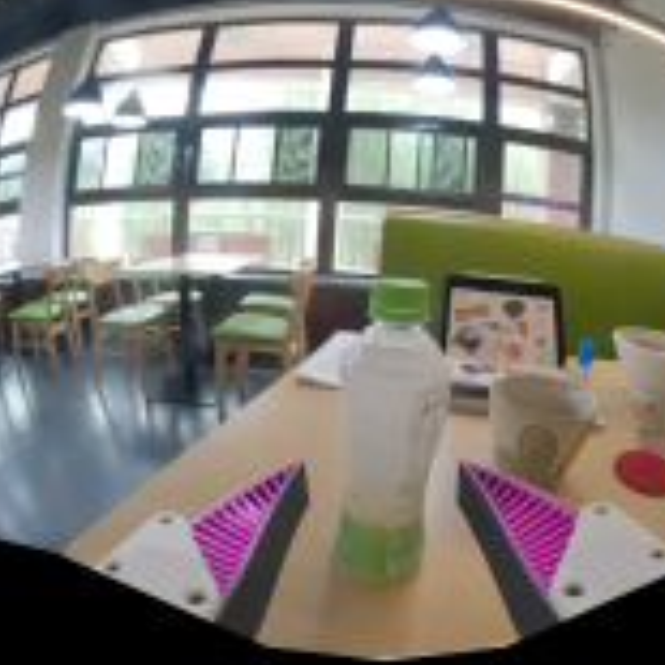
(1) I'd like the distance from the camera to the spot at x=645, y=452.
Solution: The distance from the camera to the spot at x=645, y=452 is 31 cm.
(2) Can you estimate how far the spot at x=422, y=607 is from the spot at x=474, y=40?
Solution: distance from the spot at x=474, y=40 to the spot at x=422, y=607 is roughly 382 cm
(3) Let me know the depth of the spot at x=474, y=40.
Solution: The spot at x=474, y=40 is at a depth of 246 cm.
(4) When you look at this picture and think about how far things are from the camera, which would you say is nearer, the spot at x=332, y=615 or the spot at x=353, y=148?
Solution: From the camera's viewpoint, the closer of the spot at x=332, y=615 and the spot at x=353, y=148 is the spot at x=332, y=615.
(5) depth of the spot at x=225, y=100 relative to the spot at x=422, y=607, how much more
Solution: The spot at x=225, y=100 sits deeper in the scene than the spot at x=422, y=607, by 268 cm.
